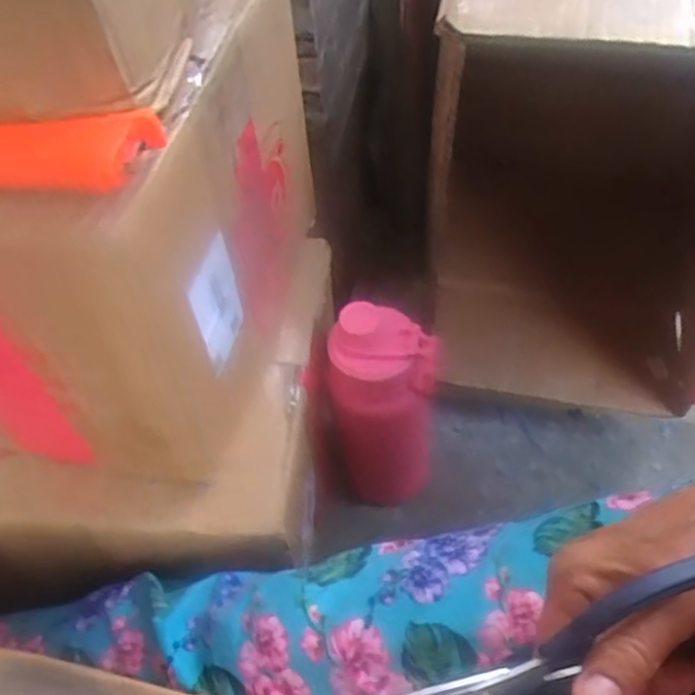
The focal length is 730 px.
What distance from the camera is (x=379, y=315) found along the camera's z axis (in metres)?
0.531

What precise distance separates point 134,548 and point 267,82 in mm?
310

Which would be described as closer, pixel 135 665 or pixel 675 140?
pixel 135 665

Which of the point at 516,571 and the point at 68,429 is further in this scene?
the point at 68,429

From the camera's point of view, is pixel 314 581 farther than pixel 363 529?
No

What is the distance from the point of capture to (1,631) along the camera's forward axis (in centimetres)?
52.3

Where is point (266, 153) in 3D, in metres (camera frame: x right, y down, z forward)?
(-0.050, -0.120, 0.468)

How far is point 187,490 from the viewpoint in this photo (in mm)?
475

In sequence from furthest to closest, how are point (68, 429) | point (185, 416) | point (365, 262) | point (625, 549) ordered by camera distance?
point (365, 262)
point (68, 429)
point (185, 416)
point (625, 549)

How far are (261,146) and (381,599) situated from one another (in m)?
0.276

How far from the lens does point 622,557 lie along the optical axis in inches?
10.84

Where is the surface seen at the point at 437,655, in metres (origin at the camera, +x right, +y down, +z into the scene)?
(0.046, 0.157, 0.360)

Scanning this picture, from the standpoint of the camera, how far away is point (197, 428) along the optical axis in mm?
423

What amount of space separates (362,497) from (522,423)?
183mm

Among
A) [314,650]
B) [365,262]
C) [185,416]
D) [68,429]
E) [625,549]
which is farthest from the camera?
[365,262]

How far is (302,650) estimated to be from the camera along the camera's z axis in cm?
37.6

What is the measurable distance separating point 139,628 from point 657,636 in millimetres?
330

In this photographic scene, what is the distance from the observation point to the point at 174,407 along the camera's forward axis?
40.3cm

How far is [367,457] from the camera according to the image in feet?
2.326

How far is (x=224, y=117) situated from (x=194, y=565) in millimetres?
295

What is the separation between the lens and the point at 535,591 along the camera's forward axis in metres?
0.364

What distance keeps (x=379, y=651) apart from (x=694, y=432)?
0.479 m

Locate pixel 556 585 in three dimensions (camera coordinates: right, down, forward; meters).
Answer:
(0.085, 0.096, 0.286)
